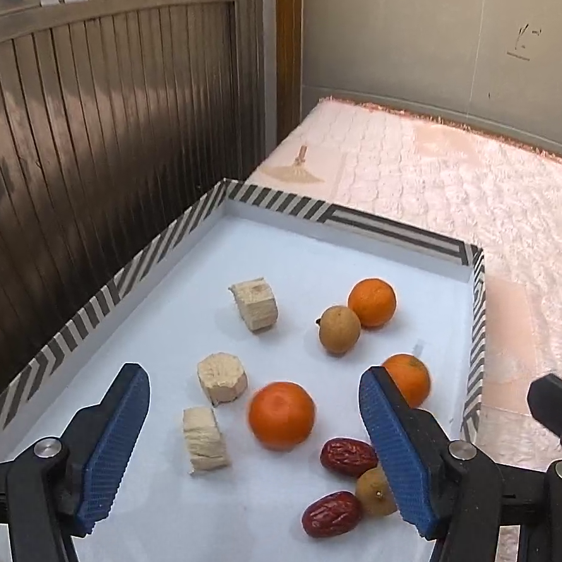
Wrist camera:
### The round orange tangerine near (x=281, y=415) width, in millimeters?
My estimate is 34 millimeters.

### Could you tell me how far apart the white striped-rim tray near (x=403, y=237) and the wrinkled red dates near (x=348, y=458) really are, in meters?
About 0.181 meters, straight-line.

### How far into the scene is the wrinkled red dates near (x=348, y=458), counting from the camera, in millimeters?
It's 169 millimeters away.

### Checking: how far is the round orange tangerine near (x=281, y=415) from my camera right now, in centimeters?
It's roughly 17.7 centimeters from the lens.

